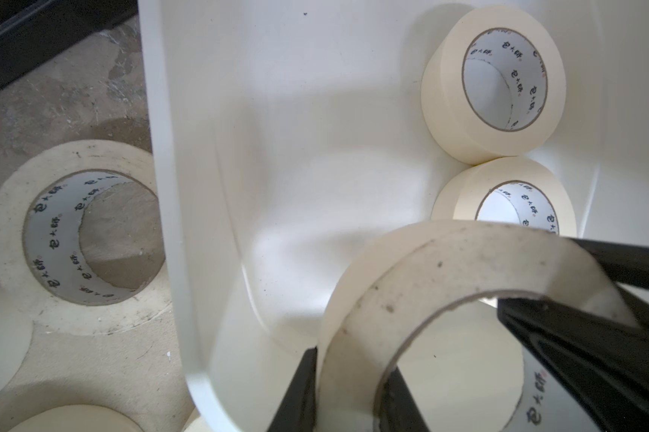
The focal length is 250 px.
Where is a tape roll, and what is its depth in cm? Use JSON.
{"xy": [493, 79], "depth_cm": 24.5}
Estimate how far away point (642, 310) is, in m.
0.08
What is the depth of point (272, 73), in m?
0.21
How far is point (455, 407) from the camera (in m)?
0.17
